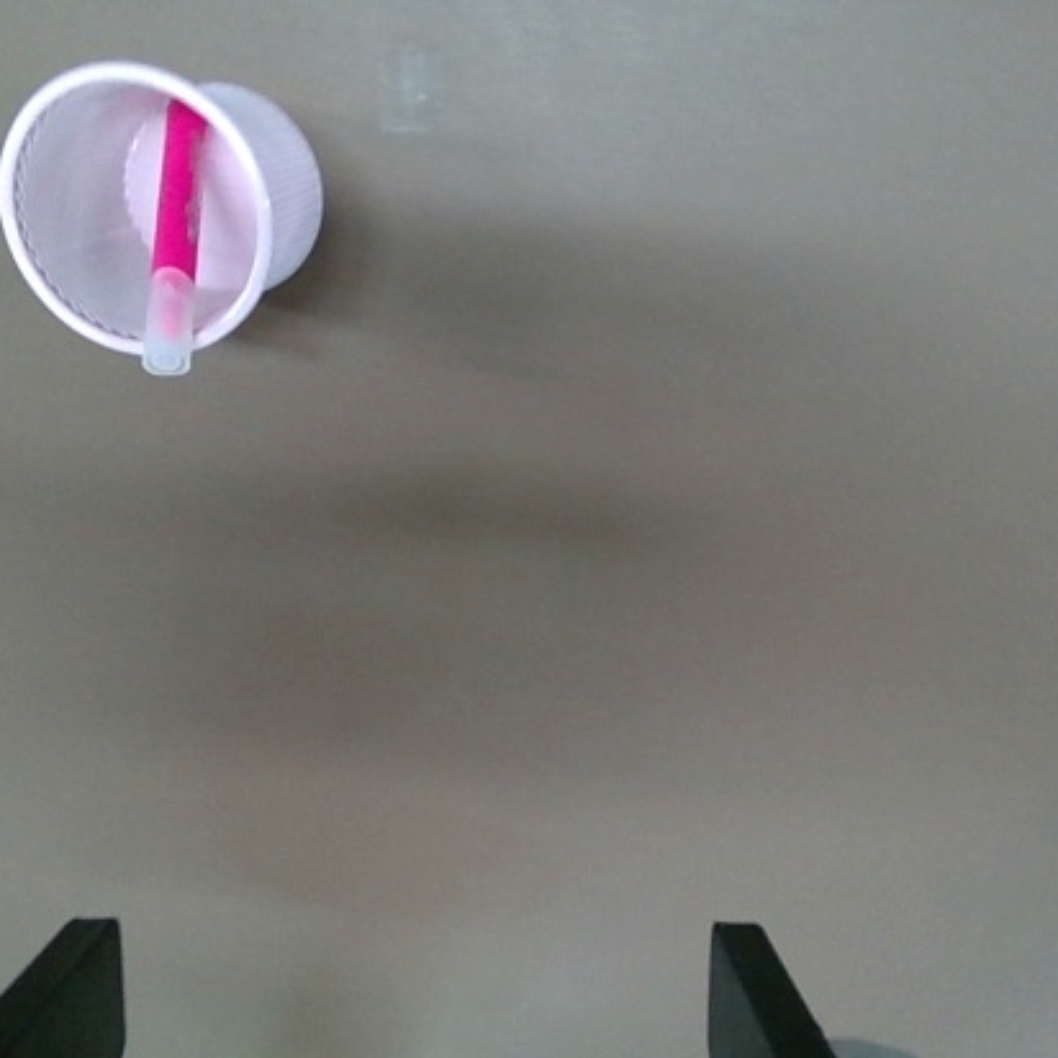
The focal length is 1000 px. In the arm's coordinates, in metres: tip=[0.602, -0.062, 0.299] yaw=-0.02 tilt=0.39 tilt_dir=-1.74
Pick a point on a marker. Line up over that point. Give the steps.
Marker: at (178, 201)
Going straight down, the gripper lands at: (499, 392)
Gap right in the image ≈ -0.111 m
Gap up in the image ≈ 0.089 m
Image right, in the arm's axes = (cos(yaw), sin(yaw)) = (cos(-0.02), sin(-0.02)) = (1.000, -0.020)
Image up, in the arm's axes = (-sin(yaw), cos(yaw)) = (0.020, 1.000)
Move = gap right × image right + gap up × image up = -0.111 × (1.000, -0.020) + 0.089 × (0.020, 1.000) = (-0.109, 0.091) m
Goal = tip + move = (0.602, -0.062) + (-0.109, 0.091) = (0.493, 0.029) m
Distance to move = √((-0.109)² + 0.091²) = 0.142 m
Lined up before the move (within 0.02 m)? 0.142 ≥ 0.02, so no
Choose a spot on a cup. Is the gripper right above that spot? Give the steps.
Cup: at (270, 183)
Going straight down, the gripper lands at: (499, 392)
Gap right in the image ≈ -0.076 m
Gap up in the image ≈ 0.095 m
Image right, in the arm's axes = (cos(yaw), sin(yaw)) = (cos(-0.02), sin(-0.02)) = (1.000, -0.020)
Image up, in the arm's axes = (-sin(yaw), cos(yaw)) = (0.020, 1.000)
Move = gap right × image right + gap up × image up = -0.076 × (1.000, -0.020) + 0.095 × (0.020, 1.000) = (-0.074, 0.097) m
Goal = tip + move = (0.602, -0.062) + (-0.074, 0.097) = (0.528, 0.035) m
Distance to move = √((-0.074)² + 0.097²) = 0.122 m
Lined up (within 0.02 m)? 0.122 ≥ 0.02, so no
